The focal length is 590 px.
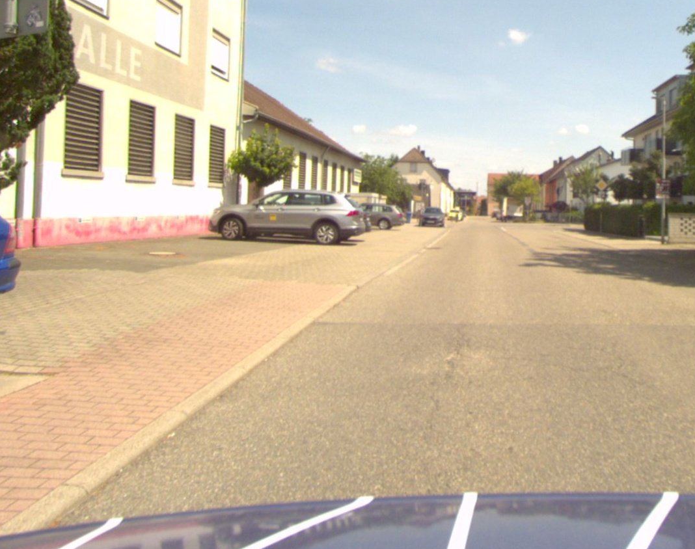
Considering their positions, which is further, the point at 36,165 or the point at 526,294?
the point at 36,165

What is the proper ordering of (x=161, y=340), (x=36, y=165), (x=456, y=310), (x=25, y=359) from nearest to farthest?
(x=25, y=359) < (x=161, y=340) < (x=456, y=310) < (x=36, y=165)

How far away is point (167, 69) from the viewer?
18.4 metres

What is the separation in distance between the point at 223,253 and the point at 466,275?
6427 mm

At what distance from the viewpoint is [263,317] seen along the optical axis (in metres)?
7.90

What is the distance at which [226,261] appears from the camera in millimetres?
13853

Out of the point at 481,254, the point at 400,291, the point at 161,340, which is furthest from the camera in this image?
the point at 481,254

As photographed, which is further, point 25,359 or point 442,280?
point 442,280

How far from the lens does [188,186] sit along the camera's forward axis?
796 inches

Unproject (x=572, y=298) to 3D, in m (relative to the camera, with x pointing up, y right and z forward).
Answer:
(-0.39, 3.52, 8.78)

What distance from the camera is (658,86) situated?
40.3m

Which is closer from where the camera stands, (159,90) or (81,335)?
(81,335)

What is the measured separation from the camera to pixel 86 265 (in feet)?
39.4

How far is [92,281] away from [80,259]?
3.51 metres

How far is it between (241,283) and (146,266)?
287 centimetres

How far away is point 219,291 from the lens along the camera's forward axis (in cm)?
954

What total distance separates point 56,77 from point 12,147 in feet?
3.97

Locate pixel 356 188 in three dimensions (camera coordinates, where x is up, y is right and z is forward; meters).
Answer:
(6.65, 1.09, 46.08)

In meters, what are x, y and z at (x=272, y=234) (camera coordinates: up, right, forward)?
(1.27, -2.00, 18.41)

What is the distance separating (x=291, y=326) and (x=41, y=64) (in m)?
5.09

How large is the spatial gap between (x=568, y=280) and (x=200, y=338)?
6918 mm

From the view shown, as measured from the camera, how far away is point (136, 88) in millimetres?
17056

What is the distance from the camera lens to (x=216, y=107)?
2169 cm
